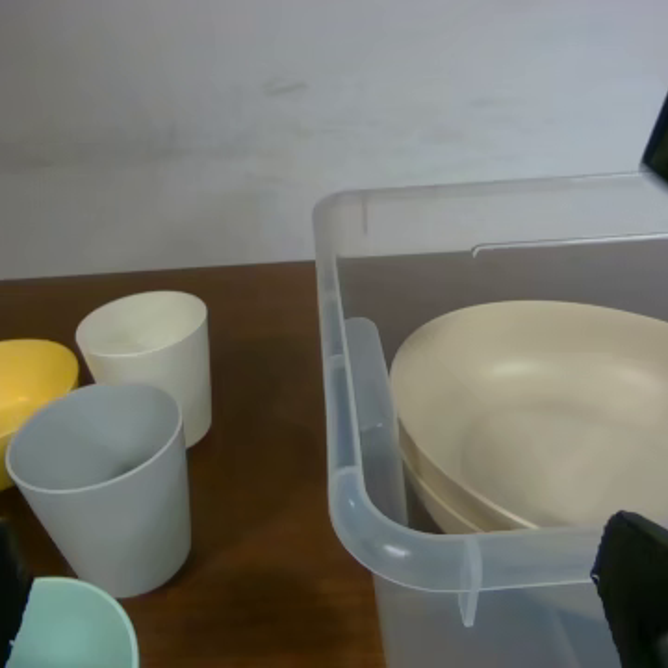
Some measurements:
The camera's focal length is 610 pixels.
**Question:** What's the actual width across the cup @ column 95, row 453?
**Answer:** 6.7 centimeters

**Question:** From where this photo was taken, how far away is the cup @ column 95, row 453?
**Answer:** 29.9 centimeters

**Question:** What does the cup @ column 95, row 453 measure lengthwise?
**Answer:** 10.1 centimeters

